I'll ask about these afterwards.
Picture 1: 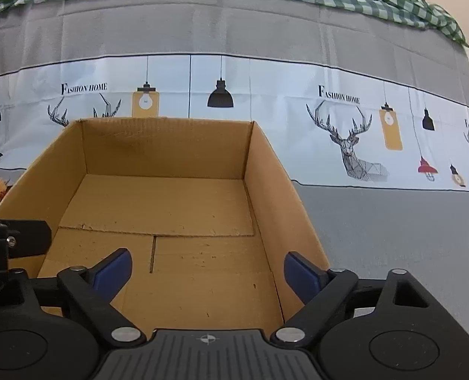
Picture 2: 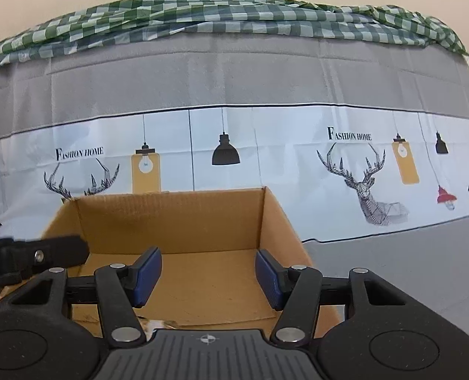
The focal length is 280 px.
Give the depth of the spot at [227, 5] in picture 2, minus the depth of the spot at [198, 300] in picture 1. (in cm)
28.5 centimeters
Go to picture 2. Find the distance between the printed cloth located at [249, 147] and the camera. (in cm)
58.7 centimeters
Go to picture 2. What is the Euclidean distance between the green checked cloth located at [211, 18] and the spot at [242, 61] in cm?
12.4 centimeters
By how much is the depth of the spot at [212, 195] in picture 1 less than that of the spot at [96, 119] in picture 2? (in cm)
12.3 centimeters
